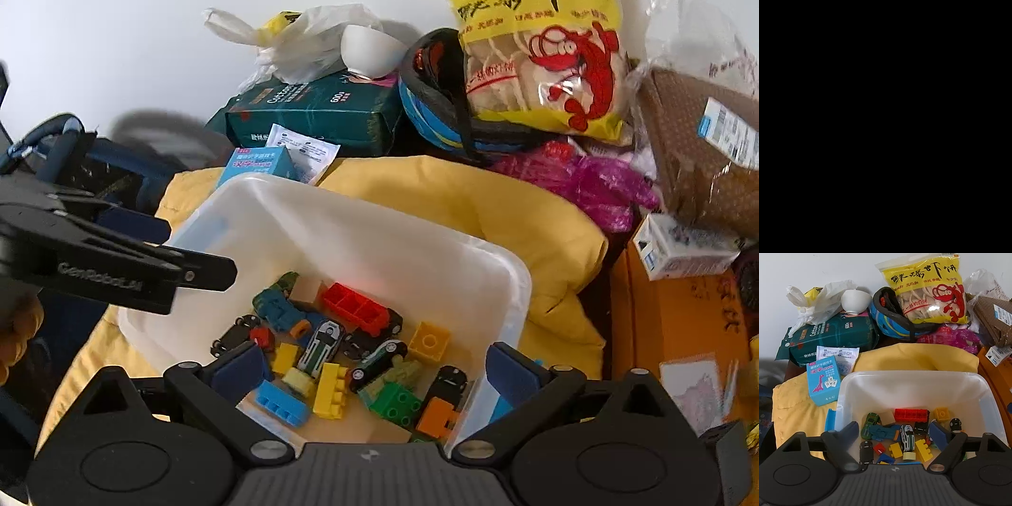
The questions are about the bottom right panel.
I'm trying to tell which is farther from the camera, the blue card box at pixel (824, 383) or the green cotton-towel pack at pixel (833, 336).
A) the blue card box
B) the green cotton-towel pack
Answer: B
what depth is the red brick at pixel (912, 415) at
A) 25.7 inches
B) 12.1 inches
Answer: B
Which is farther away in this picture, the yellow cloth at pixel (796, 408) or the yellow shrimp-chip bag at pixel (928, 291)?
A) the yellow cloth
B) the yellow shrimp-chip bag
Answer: B
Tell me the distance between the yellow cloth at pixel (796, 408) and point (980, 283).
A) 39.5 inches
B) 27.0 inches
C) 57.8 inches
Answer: B
